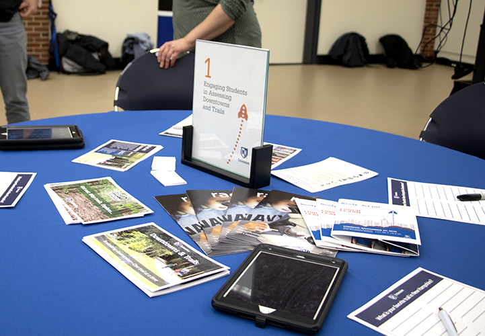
The estimated depth of the blue and white brochure located at (377, 228) from the camera is 102.6 centimetres.
The actual length of the brochure with green trees photo located at (154, 259) is close to 21.2 centimetres.
Of the pair the printed sign card located at (228, 105) and the brochure with green trees photo located at (154, 259), the one farther out is the printed sign card.
The distance of the brochure with green trees photo located at (154, 259) from the blue and white brochure located at (377, 228) is about 34.6 centimetres.
